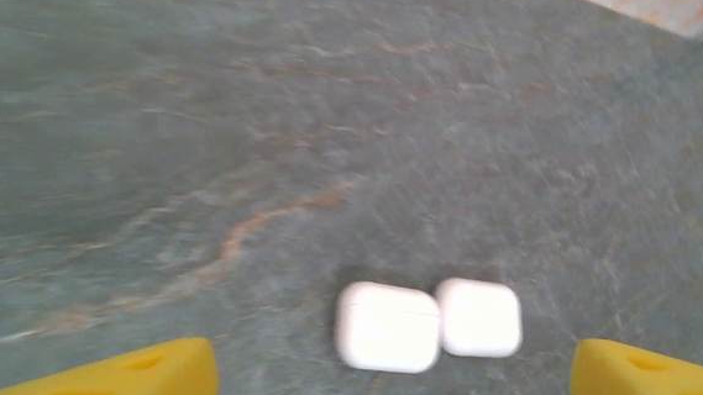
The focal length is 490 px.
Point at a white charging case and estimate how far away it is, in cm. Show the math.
Pixel: (386, 324)
Opposite edges: (384, 371), (391, 287)
Span in the image = √((391 − 384)² + (371 − 287)²) = 84 px
Physical span ≈ 4.3 cm
Depth = focal length × physical span / span in the image = 490 × 4.3 / 84 = 25.1 cm
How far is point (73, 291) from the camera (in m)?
0.207
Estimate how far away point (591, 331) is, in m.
0.355
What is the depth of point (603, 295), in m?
0.375
